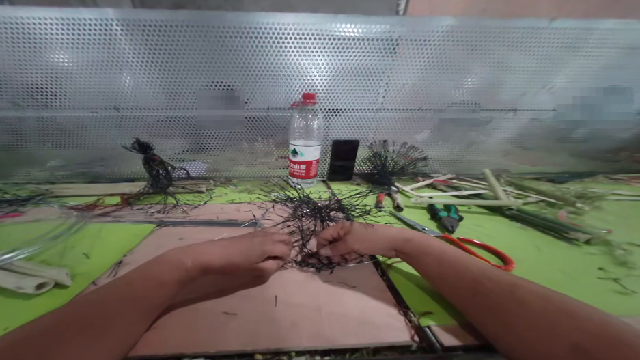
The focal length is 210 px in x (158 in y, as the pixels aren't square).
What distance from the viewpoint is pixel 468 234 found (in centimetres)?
45.6

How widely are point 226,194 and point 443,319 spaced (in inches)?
22.69

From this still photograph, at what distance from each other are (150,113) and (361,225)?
1.136 meters

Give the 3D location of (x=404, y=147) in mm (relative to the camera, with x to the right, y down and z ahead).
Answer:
(259, -127, 749)

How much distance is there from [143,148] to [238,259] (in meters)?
0.393

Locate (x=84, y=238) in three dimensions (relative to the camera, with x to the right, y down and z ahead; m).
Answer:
(-0.451, 0.145, 0.340)

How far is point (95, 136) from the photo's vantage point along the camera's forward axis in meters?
0.962

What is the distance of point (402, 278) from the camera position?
0.992ft

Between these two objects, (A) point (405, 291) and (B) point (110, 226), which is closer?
(A) point (405, 291)

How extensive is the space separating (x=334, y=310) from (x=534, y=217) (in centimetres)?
54.9

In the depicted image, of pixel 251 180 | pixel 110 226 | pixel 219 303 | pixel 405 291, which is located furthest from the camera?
pixel 251 180

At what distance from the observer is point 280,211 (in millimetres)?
504

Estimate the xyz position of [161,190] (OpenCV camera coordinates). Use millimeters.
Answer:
(-429, 36, 533)

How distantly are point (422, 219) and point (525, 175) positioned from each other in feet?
2.328

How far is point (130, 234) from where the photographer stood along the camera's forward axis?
364 millimetres

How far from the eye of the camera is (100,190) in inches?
22.40

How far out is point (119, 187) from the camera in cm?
58.1

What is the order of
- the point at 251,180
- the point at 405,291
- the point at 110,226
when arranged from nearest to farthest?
the point at 405,291 < the point at 110,226 < the point at 251,180

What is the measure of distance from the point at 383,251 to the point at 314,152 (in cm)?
41.7

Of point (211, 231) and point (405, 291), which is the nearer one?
point (405, 291)

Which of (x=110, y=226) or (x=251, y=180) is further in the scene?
(x=251, y=180)

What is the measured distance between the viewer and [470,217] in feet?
1.747

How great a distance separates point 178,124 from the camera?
96.2cm
